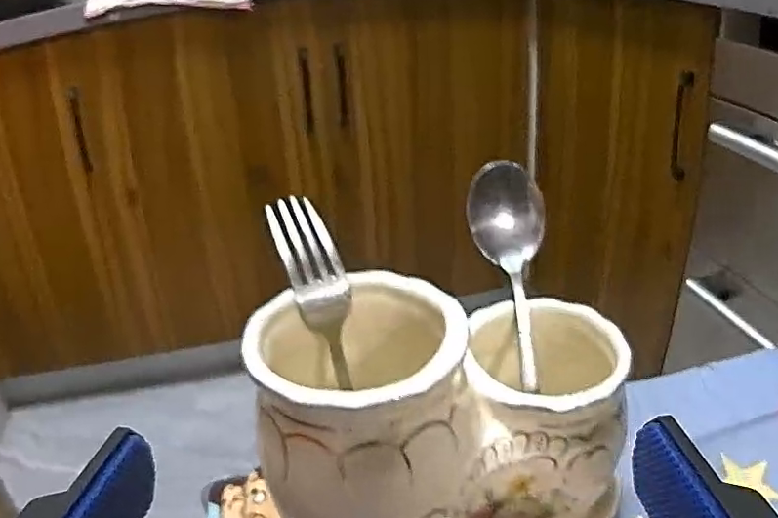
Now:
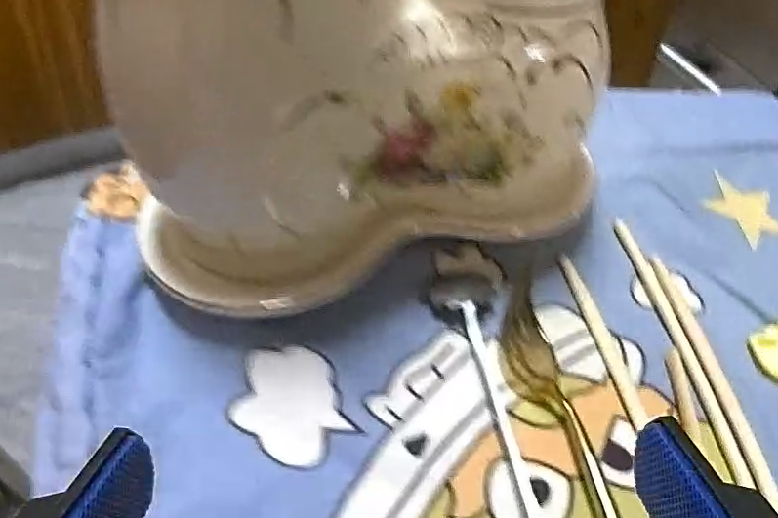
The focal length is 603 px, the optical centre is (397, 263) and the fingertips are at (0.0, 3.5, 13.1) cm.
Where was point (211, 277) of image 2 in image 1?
out of view
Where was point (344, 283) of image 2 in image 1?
out of view
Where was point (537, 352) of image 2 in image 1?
out of view
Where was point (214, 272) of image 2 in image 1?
out of view
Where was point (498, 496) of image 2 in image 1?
out of view
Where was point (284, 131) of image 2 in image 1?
out of view
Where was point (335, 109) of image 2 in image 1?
[438, 515]
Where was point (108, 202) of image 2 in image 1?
out of view
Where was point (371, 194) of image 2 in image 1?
out of view
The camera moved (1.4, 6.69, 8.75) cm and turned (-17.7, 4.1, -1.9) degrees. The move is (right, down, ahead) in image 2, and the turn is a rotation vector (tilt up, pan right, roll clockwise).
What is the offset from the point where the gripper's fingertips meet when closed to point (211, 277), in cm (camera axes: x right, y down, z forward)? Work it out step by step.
In image 1: out of view, so can't triangulate
Estimated depth ≈ 19.7 cm
Right of the camera ≈ -6.3 cm
Down from the camera ≈ 0.5 cm
From the fingertips = (right, down, depth) - fingertips = (-6.3, 0.5, 19.7) - (0.0, 3.5, 13.1) = (-6.3, -3.0, 6.6) cm
Would the fingertips close on that exact spot? no
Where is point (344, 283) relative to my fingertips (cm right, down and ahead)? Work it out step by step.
In image 1: out of view, so can't triangulate
Estimated depth ≈ 19.8 cm
Right of the camera = (x - centre x) × depth / focal length = (344 - 397) × 19.8 / 603 = -1.7 cm
Down from the camera = (y - centre y) × depth / focal length = (283 - 263) × 19.8 / 603 = 0.7 cm
From the fingertips = (right, down, depth) - fingertips = (-1.7, 0.7, 19.8) - (0.0, 3.5, 13.1) = (-1.7, -2.8, 6.7) cm
Would the fingertips close on that exact spot? no
